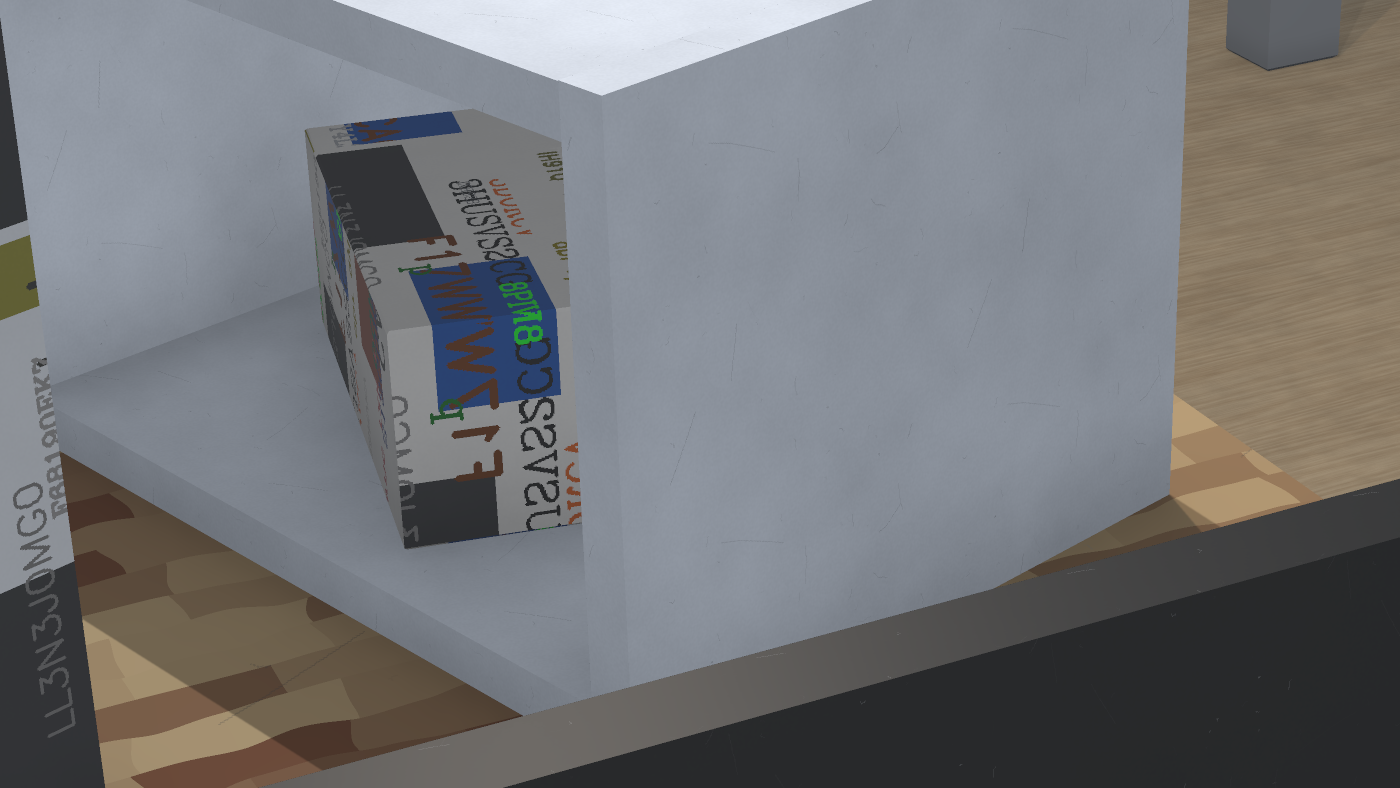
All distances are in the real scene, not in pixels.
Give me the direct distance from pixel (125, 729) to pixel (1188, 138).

2703 millimeters

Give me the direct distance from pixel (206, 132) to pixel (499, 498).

181 millimeters

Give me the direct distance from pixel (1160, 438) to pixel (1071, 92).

121 millimeters

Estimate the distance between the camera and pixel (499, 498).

833 millimeters

